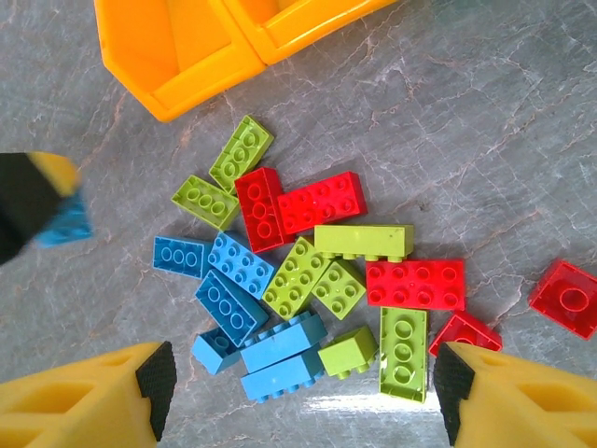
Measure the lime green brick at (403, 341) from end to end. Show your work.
Physical size ≈ 6.2 cm
Edge pixels: (403, 309), (403, 398)
Apparent size = 398 - 309 = 89 px
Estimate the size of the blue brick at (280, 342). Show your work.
Physical size ≈ 7.0 cm
Edge pixels: (244, 360), (322, 322)
Apparent size = sqrt((322 - 244)^2 + (360 - 322)^2) = 87 px
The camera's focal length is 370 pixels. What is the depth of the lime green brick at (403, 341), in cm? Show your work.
Depth = focal length * physical size / apparent size = 370 * 6.2 / 89 = 25.8 cm
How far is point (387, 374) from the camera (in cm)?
26.2
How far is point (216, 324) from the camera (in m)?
0.347
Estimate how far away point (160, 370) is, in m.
0.086
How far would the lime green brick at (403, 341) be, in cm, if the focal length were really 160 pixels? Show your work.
Depth = focal length * physical size / apparent size = 160 * 6.2 / 89 = 11.1 cm
